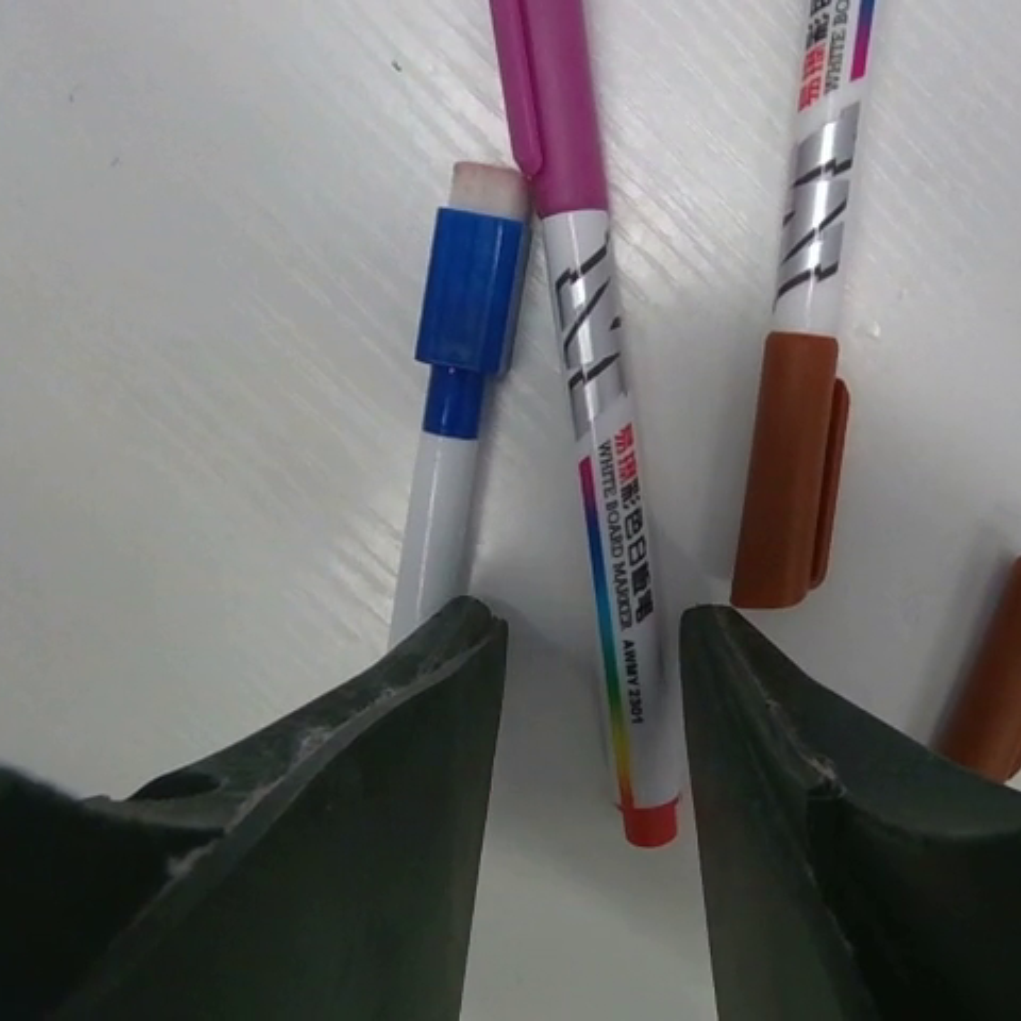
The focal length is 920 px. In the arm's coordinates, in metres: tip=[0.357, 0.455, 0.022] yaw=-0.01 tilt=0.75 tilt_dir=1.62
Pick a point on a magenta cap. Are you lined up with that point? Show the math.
Magenta cap: pixel (534, 58)
Where the gripper would land if lowered straight down: (590, 618)
Offset right in the picture: about -0.008 m
Offset up in the picture: about 0.084 m
Picture right, in the arm's axes = (cos(yaw), sin(yaw)) = (cos(-0.01), sin(-0.01)) = (1.000, -0.010)
Picture up, in the arm's axes = (-sin(yaw), cos(yaw)) = (0.010, 1.000)
Move = offset right * picture right + offset up * picture up = -0.008 * (1.000, -0.010) + 0.084 * (0.010, 1.000) = (-0.007, 0.084) m
Goal = tip + move = (0.357, 0.455) + (-0.007, 0.084) = (0.350, 0.539) m
Length of the move = sqrt((-0.007)^2 + 0.084^2) = 0.084 m
Lined up (within 0.02 m)? 0.084 >= 0.02, so no
